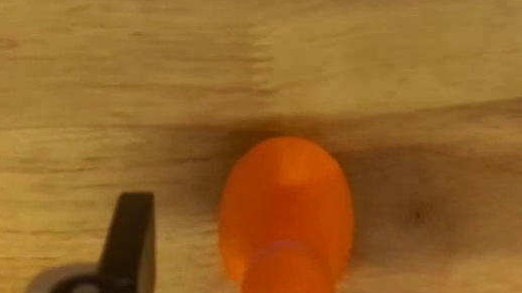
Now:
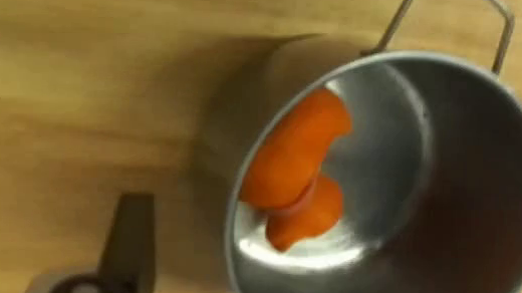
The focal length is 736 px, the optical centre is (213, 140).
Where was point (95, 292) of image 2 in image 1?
on the gripper
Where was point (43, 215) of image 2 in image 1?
out of view
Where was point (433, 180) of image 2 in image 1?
out of view
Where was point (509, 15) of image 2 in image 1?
out of view
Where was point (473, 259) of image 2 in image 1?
out of view
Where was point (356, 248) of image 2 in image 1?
out of view
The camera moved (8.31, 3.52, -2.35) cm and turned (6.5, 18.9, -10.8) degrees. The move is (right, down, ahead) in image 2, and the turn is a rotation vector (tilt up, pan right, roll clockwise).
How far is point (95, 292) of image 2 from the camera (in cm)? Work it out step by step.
In image 1: it moves with the camera, so can't triangulate
Depth ≈ 11.4 cm
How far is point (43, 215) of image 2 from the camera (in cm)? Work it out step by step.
In image 1: out of view, so can't triangulate
Depth ≈ 25.0 cm
